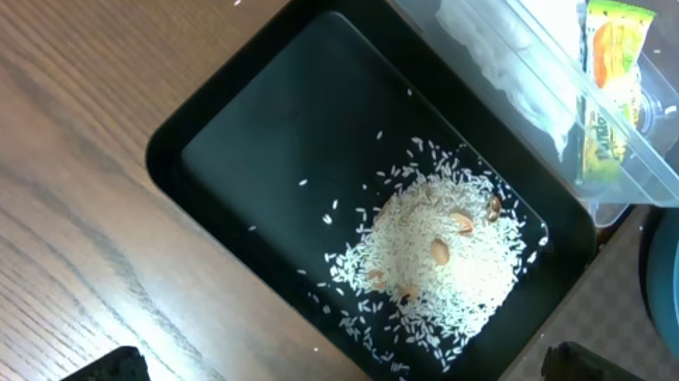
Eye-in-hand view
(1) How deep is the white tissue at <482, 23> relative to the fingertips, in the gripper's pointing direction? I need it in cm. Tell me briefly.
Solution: Still 25.6 centimetres.
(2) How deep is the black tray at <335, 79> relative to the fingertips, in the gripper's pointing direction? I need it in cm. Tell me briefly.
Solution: Still 26.8 centimetres.
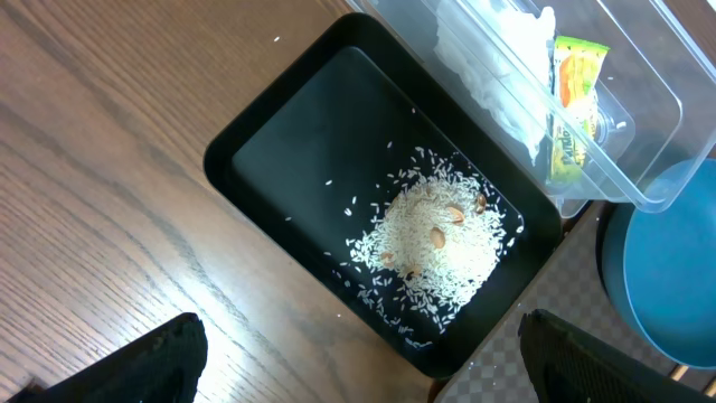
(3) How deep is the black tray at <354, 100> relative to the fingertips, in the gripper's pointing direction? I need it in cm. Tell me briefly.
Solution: Still 26.8 centimetres.
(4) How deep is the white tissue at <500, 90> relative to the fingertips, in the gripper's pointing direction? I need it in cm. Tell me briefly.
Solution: Still 25.1 centimetres.
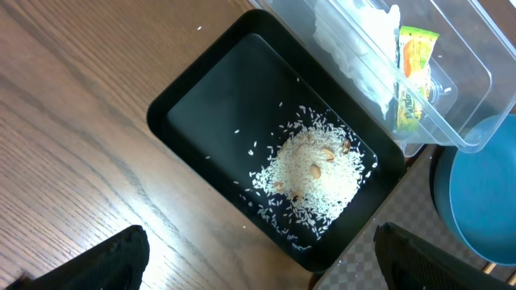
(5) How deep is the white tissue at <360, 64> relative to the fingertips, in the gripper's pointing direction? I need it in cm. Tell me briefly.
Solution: Still 25.0 centimetres.
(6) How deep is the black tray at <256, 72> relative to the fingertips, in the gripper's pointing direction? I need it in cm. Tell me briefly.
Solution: Still 26.9 centimetres.
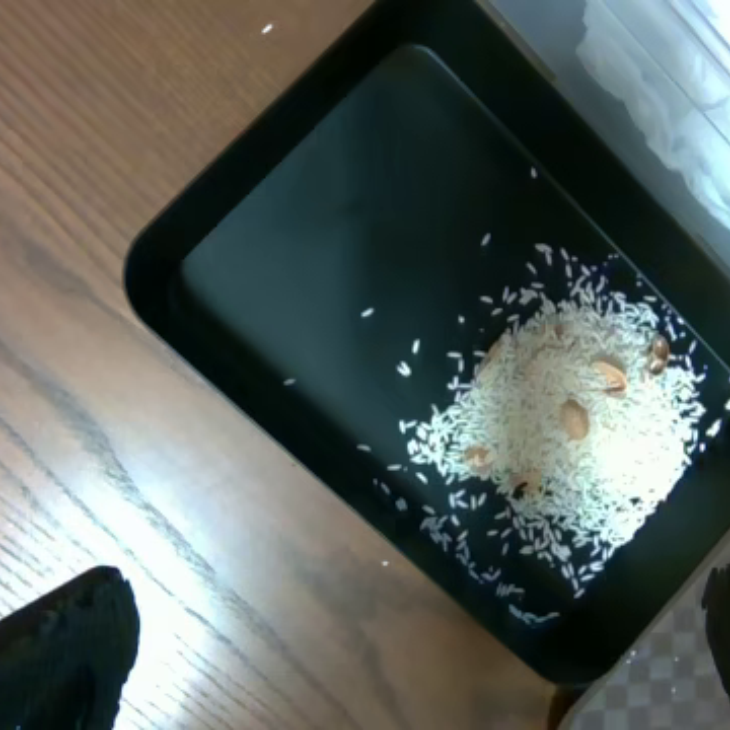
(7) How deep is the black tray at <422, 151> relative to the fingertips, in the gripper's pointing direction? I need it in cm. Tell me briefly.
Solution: Still 25.1 centimetres.
